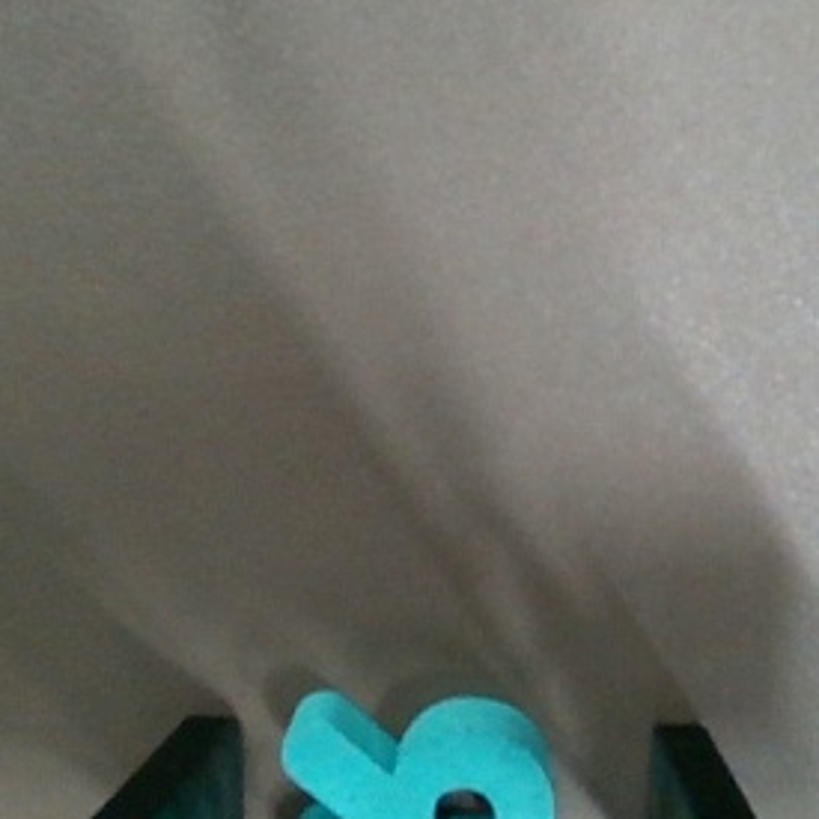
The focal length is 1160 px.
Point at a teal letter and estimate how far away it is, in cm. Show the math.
Location: (421, 802)
Endpoints: (309, 798), (554, 804)
Size in the image = sqrt((554 - 309)^2 + (804 - 798)^2) = 245 px
Real size: about 3.0 cm
Depth = focal length * real size / size in the image = 1160 * 3.0 / 245 = 14.2 cm
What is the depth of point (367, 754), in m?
0.143
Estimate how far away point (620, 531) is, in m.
0.142
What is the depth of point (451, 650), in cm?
14.6
